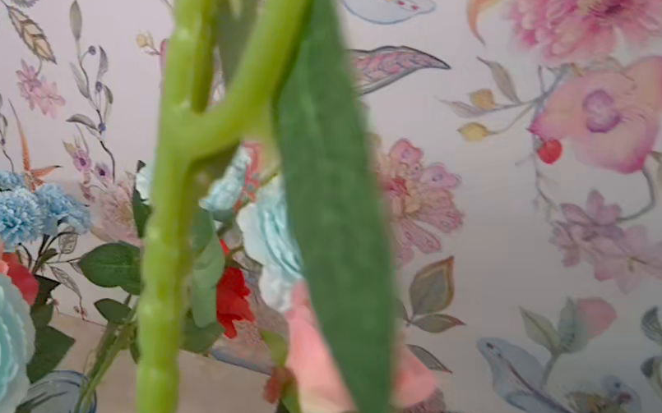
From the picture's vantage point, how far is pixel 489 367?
2.355 feet

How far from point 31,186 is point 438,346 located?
64.1 centimetres

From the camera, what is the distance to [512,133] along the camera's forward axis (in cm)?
59.7

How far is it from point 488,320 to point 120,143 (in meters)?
0.492

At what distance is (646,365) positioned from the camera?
0.667 meters

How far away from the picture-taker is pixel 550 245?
63.6 centimetres

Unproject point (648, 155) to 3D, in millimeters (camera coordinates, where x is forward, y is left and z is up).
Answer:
(580, -251, 43)

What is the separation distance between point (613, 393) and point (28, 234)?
1.981 feet

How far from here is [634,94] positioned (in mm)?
560

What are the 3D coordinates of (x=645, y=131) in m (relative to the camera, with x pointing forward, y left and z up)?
(0.571, -0.246, 0.062)

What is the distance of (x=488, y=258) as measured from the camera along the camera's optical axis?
0.659 meters

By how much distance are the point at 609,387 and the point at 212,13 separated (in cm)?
70.7

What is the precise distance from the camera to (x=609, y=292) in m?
0.642

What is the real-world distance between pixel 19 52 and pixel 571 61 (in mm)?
674

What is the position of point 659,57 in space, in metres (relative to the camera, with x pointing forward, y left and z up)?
(0.545, -0.245, 0.114)

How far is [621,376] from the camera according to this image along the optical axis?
67.9cm

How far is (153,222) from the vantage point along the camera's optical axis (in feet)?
0.219
